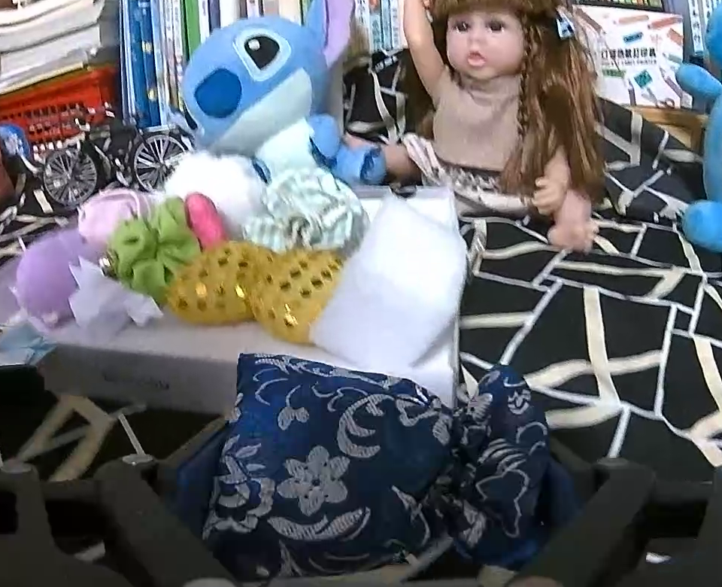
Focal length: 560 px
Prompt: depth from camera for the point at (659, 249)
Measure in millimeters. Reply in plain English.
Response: I'd say 395 millimeters.

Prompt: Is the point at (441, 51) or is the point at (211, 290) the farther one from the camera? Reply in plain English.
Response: That would be the point at (441, 51).

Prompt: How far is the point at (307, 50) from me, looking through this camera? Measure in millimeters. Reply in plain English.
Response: Looks like 453 millimeters.

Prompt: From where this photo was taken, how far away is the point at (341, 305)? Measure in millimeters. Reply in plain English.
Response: I'd estimate 264 millimeters.

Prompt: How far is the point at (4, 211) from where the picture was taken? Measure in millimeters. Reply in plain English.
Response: Maybe 563 millimeters.

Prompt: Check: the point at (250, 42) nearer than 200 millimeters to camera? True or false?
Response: false

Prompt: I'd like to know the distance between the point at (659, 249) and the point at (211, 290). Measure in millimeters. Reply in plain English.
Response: Around 331 millimeters, point to point.

